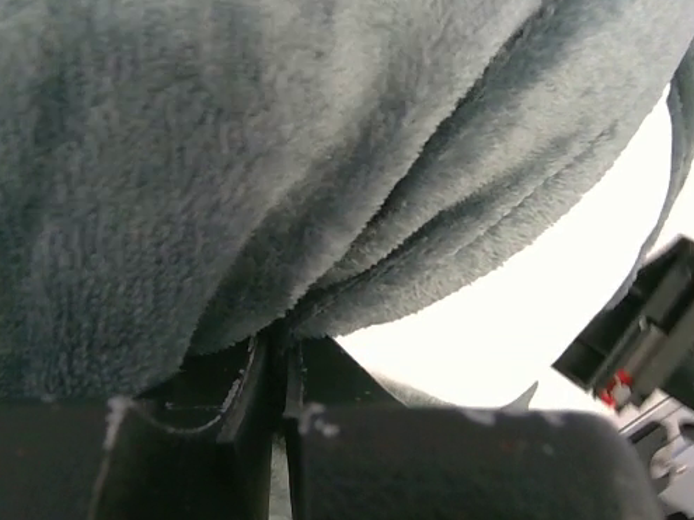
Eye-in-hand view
What depth does the camera see pixel 565,34 at? Roughly is fine. 11 cm
What depth does the camera see pixel 347,286 at? Roughly is fine. 11 cm
What depth does the camera see pixel 115,285 at? Roughly is fine. 8 cm
What depth does the camera see the plush at 212,107 at? Roughly is fine. 8 cm
What depth does the camera see pixel 35,163 at? Roughly is fine. 7 cm
What depth does the camera see pixel 320,163 at? Roughly is fine. 9 cm
